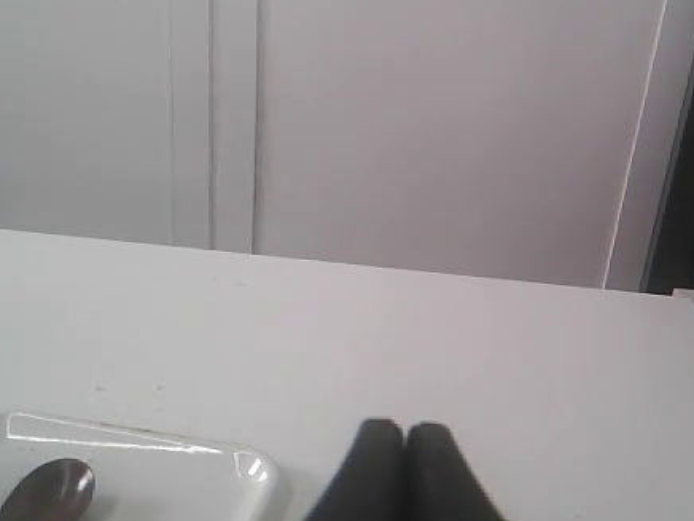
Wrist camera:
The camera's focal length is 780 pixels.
Question: Work out whether point 570,254 or the tray at 242,469 is the more distant one.
Answer: point 570,254

Question: I need to know which of point 401,470 and point 245,241 is farther from the camera.
Answer: That would be point 245,241.

Question: Please tell me whether point 247,461 or point 615,104 is farther from the camera.
Answer: Point 615,104 is deeper.

Question: Measure the straight-line distance from point 245,241 to the tray at 242,469. Report lengths in m.
Answer: I'd say 0.727 metres.

Question: How far back from the lens is point 499,43? Report lengths in m.
Answer: Approximately 1.041 metres.

